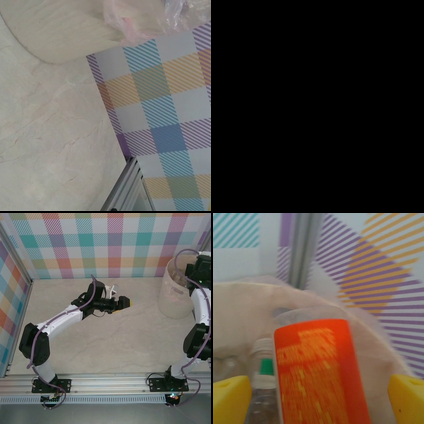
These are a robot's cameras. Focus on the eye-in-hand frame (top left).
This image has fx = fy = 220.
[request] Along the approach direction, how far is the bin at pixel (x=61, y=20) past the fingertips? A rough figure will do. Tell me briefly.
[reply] The approach depth from the fingertips to the bin at pixel (x=61, y=20) is about 30 centimetres.
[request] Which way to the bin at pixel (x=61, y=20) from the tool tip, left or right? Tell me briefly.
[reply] To reach the bin at pixel (x=61, y=20), the hand has to go left.
